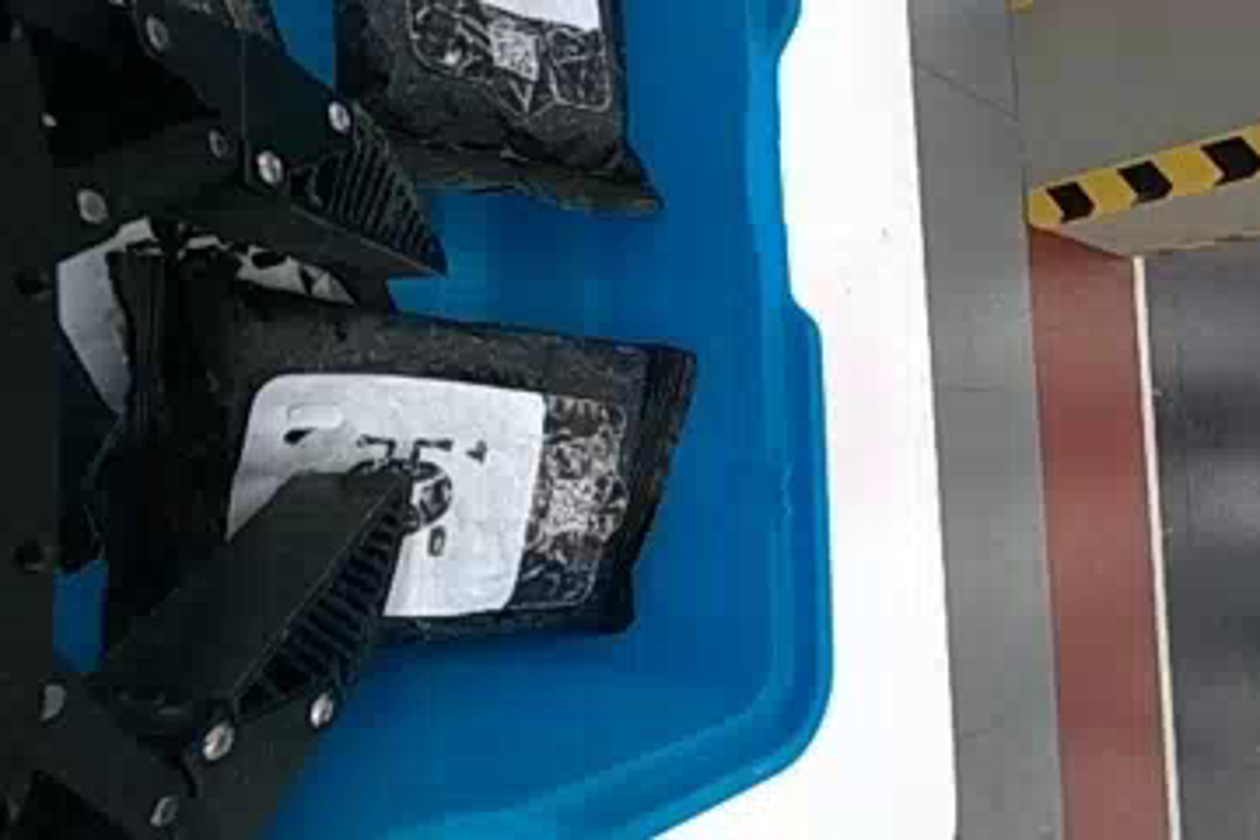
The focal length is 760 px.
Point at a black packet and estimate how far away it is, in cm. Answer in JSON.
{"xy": [243, 344], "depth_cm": 15.3}
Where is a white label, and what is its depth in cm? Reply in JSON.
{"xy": [334, 425], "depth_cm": 16.4}
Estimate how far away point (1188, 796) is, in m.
2.62
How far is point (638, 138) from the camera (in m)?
0.23
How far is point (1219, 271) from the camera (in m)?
3.35
